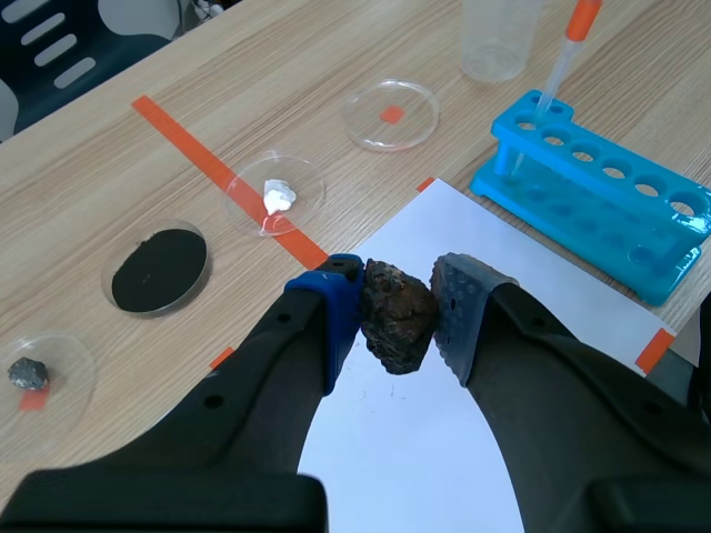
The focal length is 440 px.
**Question:** Is the dark mineral at 398,327's width under 1 centimeter?
**Answer:** no

**Question:** Depth reading at the petri dish at 393,116? Use a full sentence.
**Answer:** From where the picture was taken, the petri dish at 393,116 is about 42.2 centimeters away.

**Question:** Estimate the physical length of the dark mineral at 398,327 from the picture. Use a full sentence.
**Answer:** Tip to tip, the dark mineral at 398,327 measures about 3.4 centimeters.

